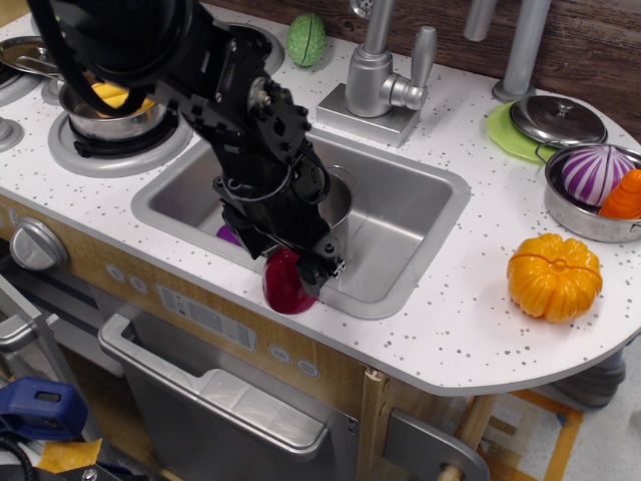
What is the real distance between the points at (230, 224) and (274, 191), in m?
0.09
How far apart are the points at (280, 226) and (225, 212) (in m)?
0.05
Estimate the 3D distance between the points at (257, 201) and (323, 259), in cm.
6.5
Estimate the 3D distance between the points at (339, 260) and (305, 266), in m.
0.02
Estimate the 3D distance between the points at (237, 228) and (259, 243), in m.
0.04
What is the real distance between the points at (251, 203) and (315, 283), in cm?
7.9
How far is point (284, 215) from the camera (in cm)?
36.8
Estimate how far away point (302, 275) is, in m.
0.39
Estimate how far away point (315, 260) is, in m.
0.38
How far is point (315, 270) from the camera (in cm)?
38.0
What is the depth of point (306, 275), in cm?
38.4
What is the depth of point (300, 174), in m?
0.36
